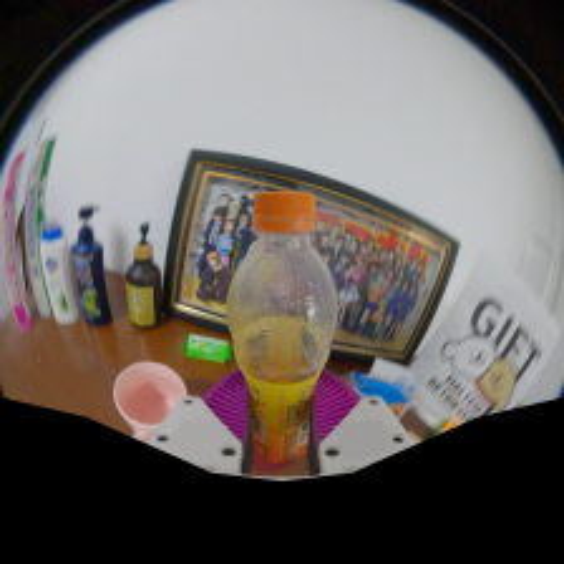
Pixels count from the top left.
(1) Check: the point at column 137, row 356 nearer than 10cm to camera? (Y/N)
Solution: N
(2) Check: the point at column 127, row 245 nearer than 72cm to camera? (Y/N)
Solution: Y
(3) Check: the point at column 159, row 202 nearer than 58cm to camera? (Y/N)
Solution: Y
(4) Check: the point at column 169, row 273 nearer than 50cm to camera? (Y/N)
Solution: Y
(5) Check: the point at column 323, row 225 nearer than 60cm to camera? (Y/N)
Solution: Y
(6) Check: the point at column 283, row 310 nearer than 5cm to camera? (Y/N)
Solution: N
